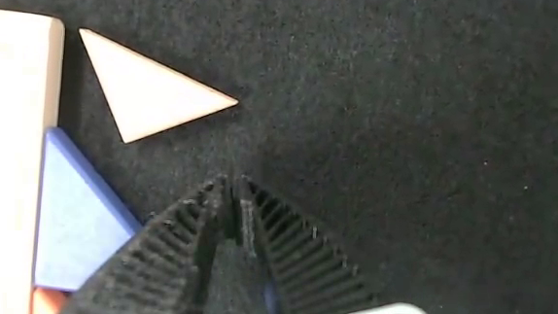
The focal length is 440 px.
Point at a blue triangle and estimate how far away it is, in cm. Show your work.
Location: (76, 216)
Endpoints: (39, 208), (133, 216)
Size in the image = √((133 − 39)² + (216 − 208)²) = 94 px
Physical size ≈ 2.7 cm
Depth = focal length × physical size / size in the image = 440 × 2.7 / 94 = 12.6 cm
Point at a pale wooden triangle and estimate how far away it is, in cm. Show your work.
Location: (151, 94)
Endpoints: (122, 141), (159, 63)
Size in the image = √((159 − 122)² + (141 − 63)²) = 86 px
Physical size ≈ 2.6 cm
Depth = focal length × physical size / size in the image = 440 × 2.6 / 86 = 13.3 cm
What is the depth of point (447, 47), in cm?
13.4
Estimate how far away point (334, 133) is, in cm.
13.6
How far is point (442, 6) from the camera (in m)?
0.13
